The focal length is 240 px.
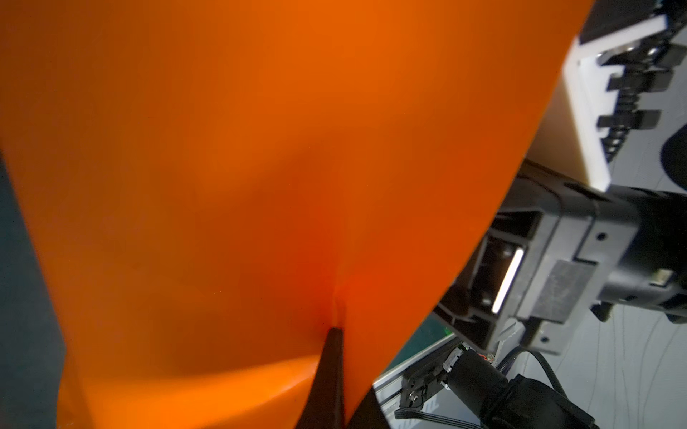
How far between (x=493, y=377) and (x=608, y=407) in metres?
0.379

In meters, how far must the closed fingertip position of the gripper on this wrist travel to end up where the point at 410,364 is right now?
0.284

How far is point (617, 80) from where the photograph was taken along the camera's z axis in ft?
0.318

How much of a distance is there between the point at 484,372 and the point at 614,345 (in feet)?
1.161

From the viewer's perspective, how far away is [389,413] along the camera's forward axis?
31.8cm

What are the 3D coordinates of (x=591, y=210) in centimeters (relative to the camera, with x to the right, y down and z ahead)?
(8.8, 0.1, 8.5)

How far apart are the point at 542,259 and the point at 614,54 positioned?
0.266 ft

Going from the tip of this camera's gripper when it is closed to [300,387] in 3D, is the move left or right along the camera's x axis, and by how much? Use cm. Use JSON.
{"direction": "left", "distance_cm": 1.8}

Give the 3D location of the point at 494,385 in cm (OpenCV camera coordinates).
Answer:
(20.0, 21.7, 31.3)

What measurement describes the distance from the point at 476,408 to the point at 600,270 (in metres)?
0.325

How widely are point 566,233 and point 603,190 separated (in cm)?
3.6

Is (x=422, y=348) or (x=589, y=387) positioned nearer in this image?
(x=422, y=348)

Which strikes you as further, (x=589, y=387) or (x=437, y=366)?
(x=589, y=387)

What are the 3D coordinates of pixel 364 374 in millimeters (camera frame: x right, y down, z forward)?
(7, 45, 69)

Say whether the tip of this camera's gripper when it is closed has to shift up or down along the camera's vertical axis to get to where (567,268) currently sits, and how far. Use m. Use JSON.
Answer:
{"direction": "up", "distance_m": 0.030}

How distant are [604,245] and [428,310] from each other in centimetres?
6.7

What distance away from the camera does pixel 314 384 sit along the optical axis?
2.61 inches

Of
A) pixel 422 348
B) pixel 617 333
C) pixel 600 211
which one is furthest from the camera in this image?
pixel 617 333

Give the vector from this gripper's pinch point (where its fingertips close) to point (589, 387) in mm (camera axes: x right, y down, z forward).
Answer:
(486, 278, 375)

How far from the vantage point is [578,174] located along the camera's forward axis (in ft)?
0.340

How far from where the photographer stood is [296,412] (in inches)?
4.16

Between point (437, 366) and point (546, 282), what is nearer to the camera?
point (546, 282)

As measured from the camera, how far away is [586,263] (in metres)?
0.090

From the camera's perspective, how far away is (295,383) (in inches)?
4.33

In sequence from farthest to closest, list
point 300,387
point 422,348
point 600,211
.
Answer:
1. point 422,348
2. point 300,387
3. point 600,211

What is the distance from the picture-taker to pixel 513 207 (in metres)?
0.092

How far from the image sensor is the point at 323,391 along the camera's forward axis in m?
0.064
